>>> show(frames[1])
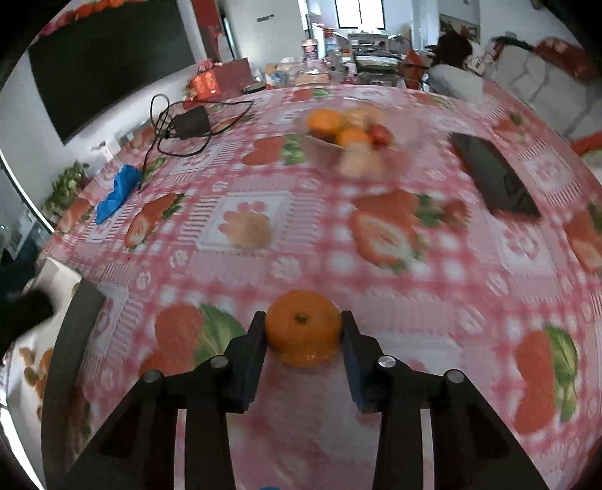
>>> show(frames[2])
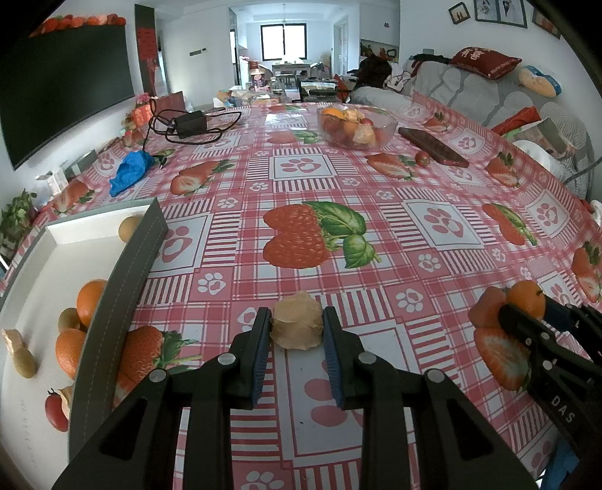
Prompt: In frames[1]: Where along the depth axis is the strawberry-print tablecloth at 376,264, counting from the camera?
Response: I'd say 14.9 centimetres.

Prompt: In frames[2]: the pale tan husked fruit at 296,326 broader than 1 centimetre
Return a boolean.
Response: True

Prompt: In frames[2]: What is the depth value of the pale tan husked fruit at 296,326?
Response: About 10.4 centimetres.

